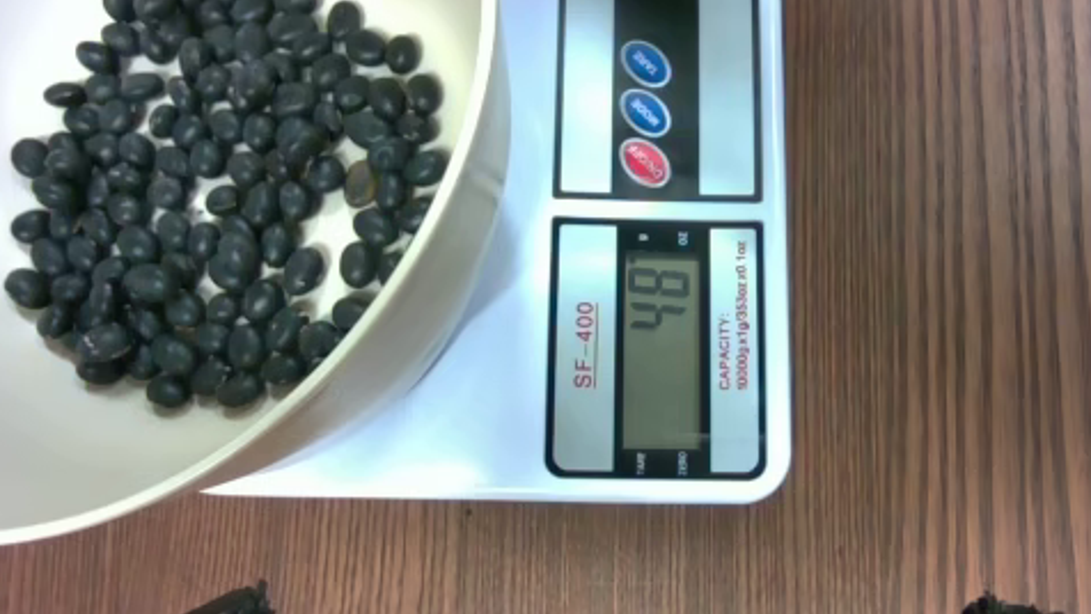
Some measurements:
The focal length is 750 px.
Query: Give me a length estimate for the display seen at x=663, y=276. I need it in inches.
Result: 2.0 in
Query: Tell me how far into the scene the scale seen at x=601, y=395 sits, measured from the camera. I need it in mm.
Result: 191 mm
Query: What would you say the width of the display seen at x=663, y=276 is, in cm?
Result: 1.9 cm
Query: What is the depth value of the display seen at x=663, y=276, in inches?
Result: 7.7 in
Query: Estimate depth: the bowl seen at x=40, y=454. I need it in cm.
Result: 15.9 cm
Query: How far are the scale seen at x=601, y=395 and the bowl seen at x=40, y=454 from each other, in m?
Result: 0.125 m
